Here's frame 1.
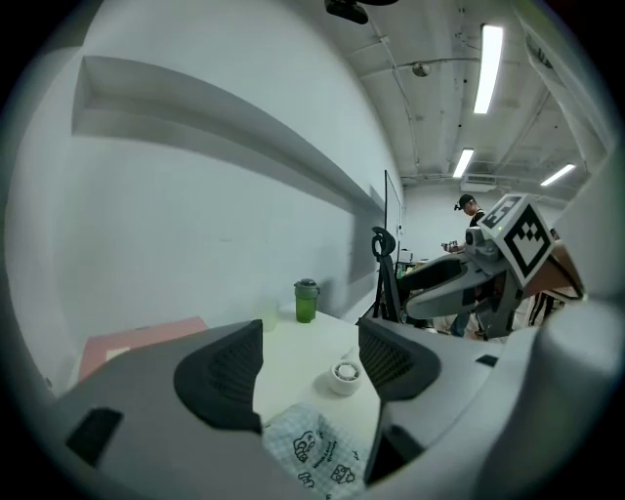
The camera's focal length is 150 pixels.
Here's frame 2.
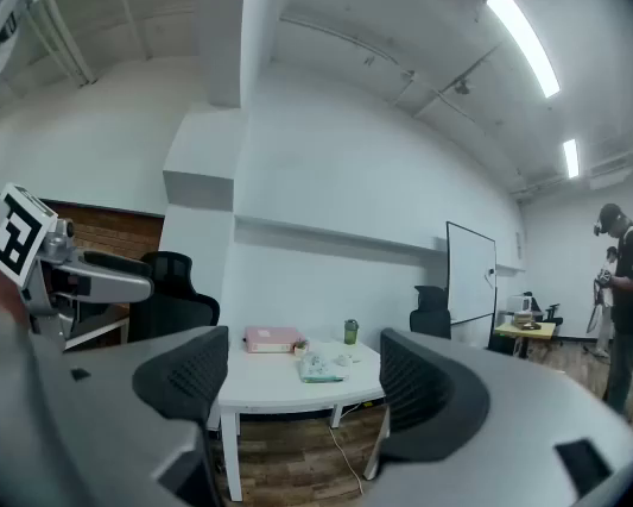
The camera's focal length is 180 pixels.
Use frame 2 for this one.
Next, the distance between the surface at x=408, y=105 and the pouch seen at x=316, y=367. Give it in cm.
The Euclidean distance from the surface at x=408, y=105 to the pouch seen at x=316, y=367 measures 248cm.
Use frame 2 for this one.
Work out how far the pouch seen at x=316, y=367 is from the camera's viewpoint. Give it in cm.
Relative to the camera, the pouch seen at x=316, y=367 sits at a depth of 71cm.
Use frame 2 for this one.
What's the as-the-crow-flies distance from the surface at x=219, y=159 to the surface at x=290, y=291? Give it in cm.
The actual distance between the surface at x=219, y=159 and the surface at x=290, y=291 is close to 90cm.
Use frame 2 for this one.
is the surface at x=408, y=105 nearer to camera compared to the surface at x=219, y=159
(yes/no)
No.
